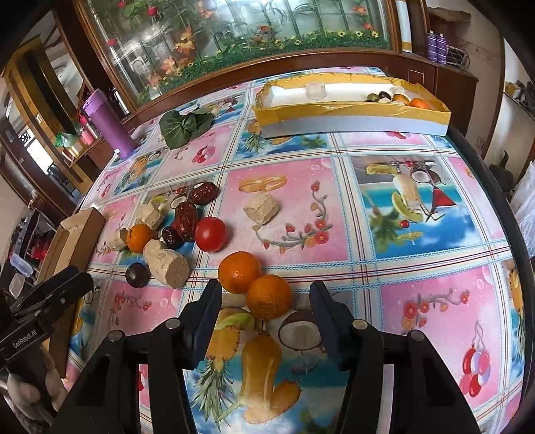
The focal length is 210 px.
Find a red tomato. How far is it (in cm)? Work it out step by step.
Location: (210, 233)
Edges: (211, 216), (211, 252)
Span in pixels = 252 - 216 = 36 px
True span ~ 3.2 cm
Distance = focal length * true span / span in pixels = 210 * 3.2 / 36 = 18.7 cm
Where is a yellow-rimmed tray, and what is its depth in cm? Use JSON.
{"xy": [351, 110], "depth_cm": 20.4}
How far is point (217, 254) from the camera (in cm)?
18.5
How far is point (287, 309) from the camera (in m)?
0.127
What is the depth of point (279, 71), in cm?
90.4
